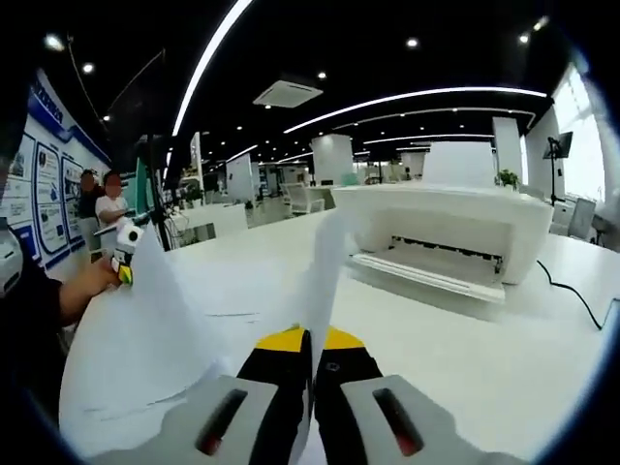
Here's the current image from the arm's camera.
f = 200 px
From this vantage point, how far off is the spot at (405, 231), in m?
0.377 meters

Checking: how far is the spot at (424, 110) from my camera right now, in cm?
366.1 centimeters

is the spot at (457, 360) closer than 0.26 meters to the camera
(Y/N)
Y

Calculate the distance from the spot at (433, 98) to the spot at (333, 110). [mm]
2418 millimeters

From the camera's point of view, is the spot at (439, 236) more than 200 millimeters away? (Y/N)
Y

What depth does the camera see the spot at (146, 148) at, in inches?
27.2 inches

